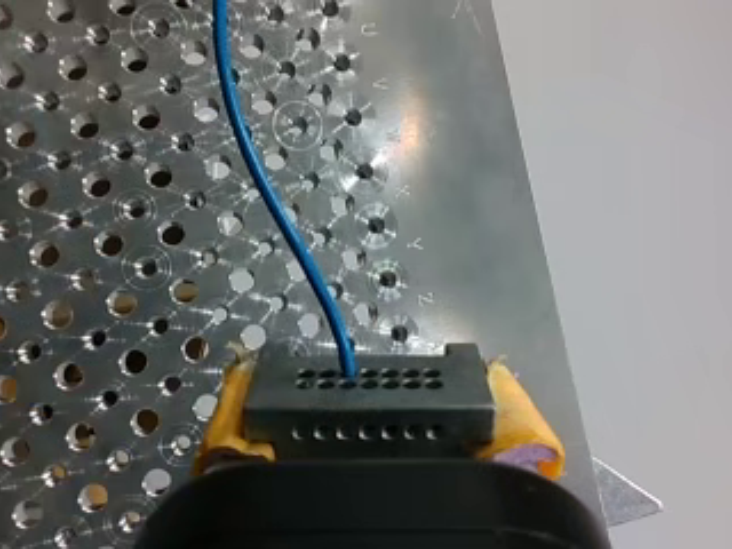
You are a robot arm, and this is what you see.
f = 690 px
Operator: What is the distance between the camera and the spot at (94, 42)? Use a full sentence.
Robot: The image puts the spot at (94, 42) at a depth of 23.4 centimeters.
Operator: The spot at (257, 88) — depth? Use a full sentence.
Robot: The distance between the lens and the spot at (257, 88) is 24.3 centimeters.
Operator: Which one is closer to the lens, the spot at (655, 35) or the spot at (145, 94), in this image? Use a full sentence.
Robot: The nearer to the camera, of the spot at (655, 35) and the spot at (145, 94), is the spot at (145, 94).
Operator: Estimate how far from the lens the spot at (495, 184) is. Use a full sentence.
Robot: Along the camera's viewing axis, the spot at (495, 184) is 25.8 centimeters out.
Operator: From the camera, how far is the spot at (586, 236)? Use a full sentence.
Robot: The estimated depth of the spot at (586, 236) from the camera is 27.2 centimeters.
